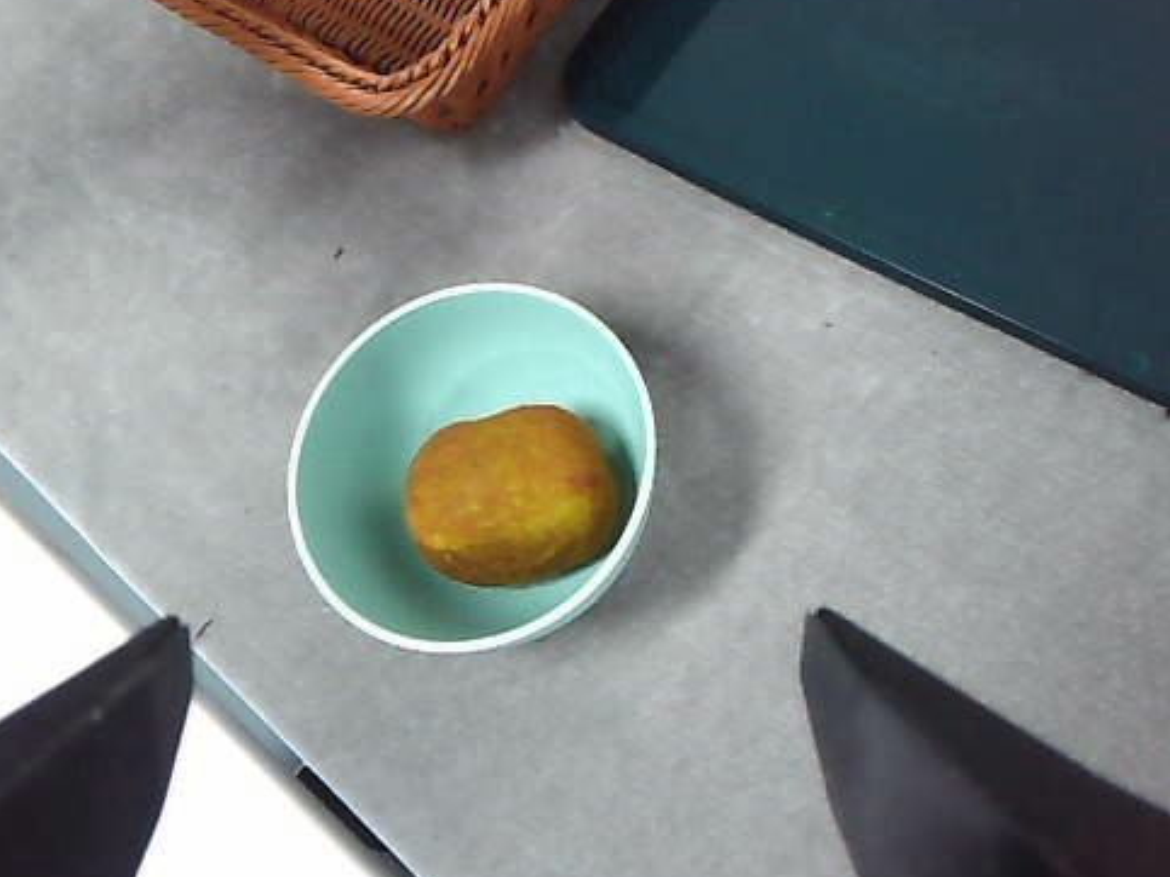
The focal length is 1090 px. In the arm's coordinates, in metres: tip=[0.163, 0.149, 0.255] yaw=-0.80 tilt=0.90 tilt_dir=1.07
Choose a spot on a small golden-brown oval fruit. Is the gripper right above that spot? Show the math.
Small golden-brown oval fruit: at (514, 493)
Going straight down, the gripper lands at: (769, 834)
Offset right in the picture ≈ -0.061 m
Offset up in the picture ≈ 0.094 m
Picture right, in the arm's axes = (cos(yaw), sin(yaw)) = (cos(-0.80), sin(-0.80)) = (0.697, -0.717)
Picture up, in the arm's axes = (-sin(yaw), cos(yaw)) = (0.717, 0.697)
Move = offset right * picture right + offset up * picture up = -0.061 * (0.697, -0.717) + 0.094 * (0.717, 0.697) = (0.025, 0.109) m
Goal = tip + move = (0.163, 0.149) + (0.025, 0.109) = (0.188, 0.258) m
Length of the move = sqrt(0.025^2 + 0.109^2) = 0.112 m
Lined up (within 0.02 m)? 0.112 >= 0.02, so no
